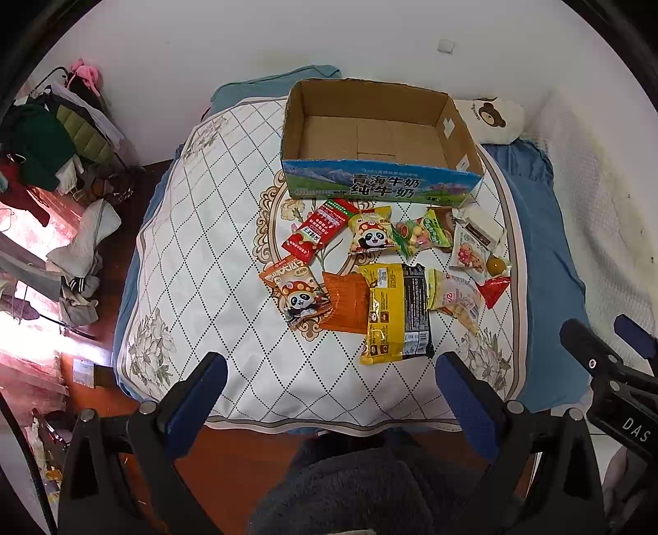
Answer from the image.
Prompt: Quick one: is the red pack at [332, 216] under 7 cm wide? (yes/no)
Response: Yes.

